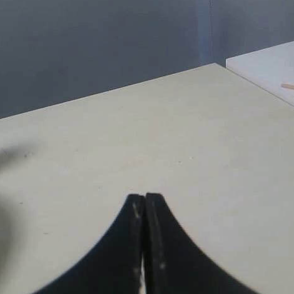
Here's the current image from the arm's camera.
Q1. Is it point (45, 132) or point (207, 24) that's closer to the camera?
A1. point (45, 132)

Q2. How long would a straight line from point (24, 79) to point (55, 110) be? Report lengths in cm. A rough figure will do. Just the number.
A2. 20

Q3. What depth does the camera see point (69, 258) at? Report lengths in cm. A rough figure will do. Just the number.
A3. 33

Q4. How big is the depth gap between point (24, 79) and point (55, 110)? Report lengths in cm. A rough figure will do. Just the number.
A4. 14

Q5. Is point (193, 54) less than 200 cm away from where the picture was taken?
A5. yep

